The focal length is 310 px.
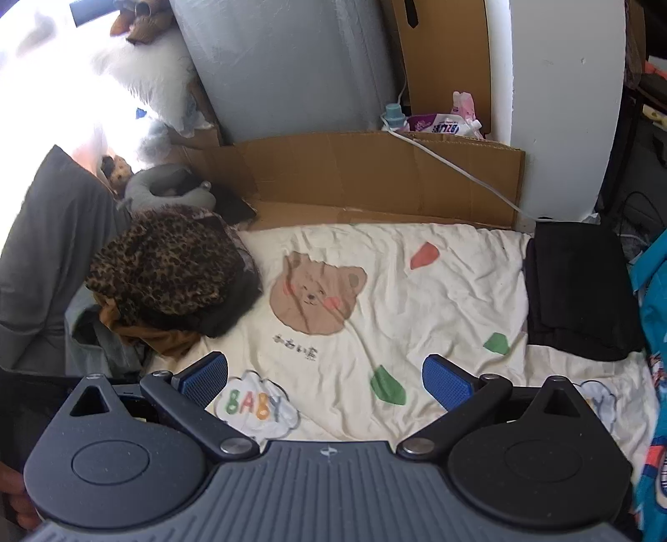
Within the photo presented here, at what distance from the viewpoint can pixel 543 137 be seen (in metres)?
0.440

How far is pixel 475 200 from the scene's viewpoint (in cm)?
61.7

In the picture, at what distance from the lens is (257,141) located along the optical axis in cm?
76.8

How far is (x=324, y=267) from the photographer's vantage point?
69.0 cm

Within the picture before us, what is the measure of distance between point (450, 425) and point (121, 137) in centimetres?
109.4

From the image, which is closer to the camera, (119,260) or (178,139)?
(119,260)

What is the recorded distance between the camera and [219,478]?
0.046 m

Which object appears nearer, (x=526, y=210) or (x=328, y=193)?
(x=526, y=210)

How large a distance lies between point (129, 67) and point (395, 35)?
75.8 centimetres

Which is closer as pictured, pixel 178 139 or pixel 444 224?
pixel 444 224

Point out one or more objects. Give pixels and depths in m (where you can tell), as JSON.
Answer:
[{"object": "cream bear-print sheet", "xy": [437, 292], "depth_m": 0.581}, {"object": "neck pillow", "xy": [167, 183], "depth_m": 0.844}, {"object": "folded black garment", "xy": [580, 288], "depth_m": 0.439}, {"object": "white cable", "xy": [459, 169]}, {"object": "leopard-print garment", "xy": [163, 262], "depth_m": 0.630}]

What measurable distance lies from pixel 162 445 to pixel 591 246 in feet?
2.366

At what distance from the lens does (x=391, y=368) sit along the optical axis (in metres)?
0.513

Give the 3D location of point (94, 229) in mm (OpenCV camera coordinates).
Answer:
(-652, -150, 669)

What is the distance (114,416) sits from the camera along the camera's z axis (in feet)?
0.186

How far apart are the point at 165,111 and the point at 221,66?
0.205 m

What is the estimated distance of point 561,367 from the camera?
41.4 cm

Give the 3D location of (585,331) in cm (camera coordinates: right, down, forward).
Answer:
(45.0, 8.3, 40.4)
